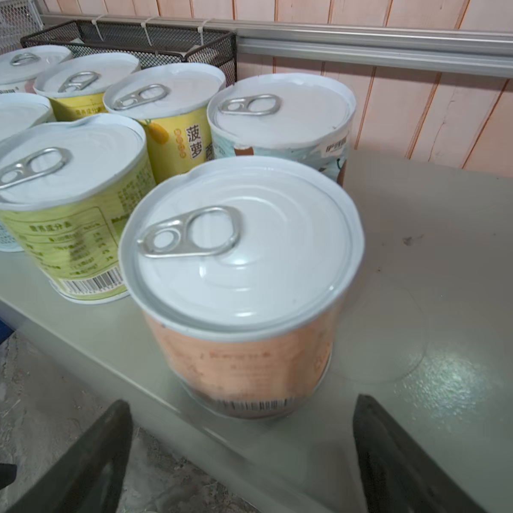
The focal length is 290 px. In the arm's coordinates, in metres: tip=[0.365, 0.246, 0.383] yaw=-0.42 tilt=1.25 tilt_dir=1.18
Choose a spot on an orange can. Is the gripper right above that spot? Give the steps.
Orange can: pixel (246, 355)
Going straight down, the gripper lands at: (233, 414)
Gap right in the picture ≈ 0.007 m
Gap up in the picture ≈ 0.004 m
Picture right, in the arm's axes = (cos(yaw), sin(yaw)) = (cos(-0.42), sin(-0.42)) = (0.913, -0.408)
Picture up, in the arm's axes = (-sin(yaw), cos(yaw)) = (0.408, 0.913)
Move = gap right × picture right + gap up × picture up = 0.007 × (0.913, -0.408) + 0.004 × (0.408, 0.913) = (0.008, 0.001) m
Target = tip + move = (0.365, 0.246) + (0.008, 0.001) = (0.373, 0.247) m
Distance to move = √(0.008² + 0.001²) = 0.008 m
Lined up (within 0.02 m)? 0.008 < 0.02, so yes
